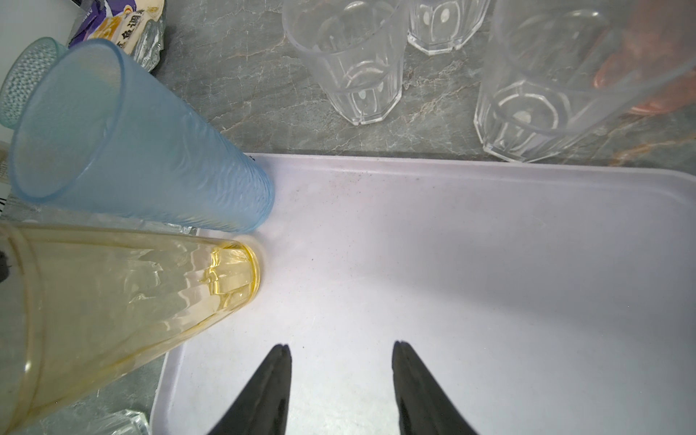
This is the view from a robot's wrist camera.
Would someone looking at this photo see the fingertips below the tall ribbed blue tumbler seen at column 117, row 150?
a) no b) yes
b
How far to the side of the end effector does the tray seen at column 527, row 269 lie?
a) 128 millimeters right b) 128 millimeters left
a
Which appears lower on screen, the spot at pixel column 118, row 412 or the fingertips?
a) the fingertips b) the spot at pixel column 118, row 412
b
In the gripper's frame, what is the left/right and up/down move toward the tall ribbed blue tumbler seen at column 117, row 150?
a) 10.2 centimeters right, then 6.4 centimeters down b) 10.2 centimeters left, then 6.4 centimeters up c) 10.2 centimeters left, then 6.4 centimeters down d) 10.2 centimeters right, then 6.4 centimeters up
b
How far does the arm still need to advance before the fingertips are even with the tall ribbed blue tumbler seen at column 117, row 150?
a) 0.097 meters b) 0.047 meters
b
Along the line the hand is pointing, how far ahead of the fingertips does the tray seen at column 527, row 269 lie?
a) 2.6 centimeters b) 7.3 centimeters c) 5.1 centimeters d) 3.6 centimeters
b
